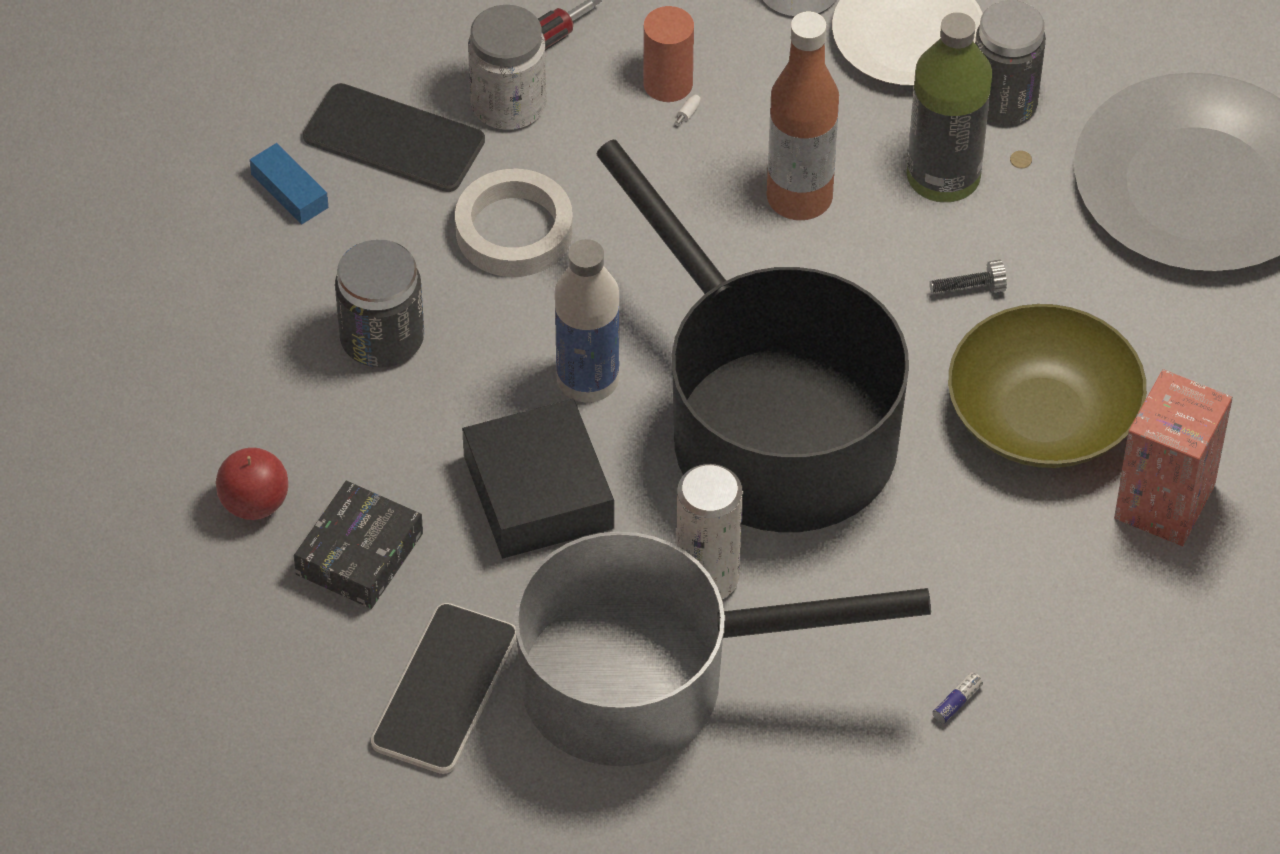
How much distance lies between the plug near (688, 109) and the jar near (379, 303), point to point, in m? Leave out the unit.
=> 0.40
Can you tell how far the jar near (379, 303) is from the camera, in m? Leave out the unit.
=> 3.55
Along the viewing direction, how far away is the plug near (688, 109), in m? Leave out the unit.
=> 3.78
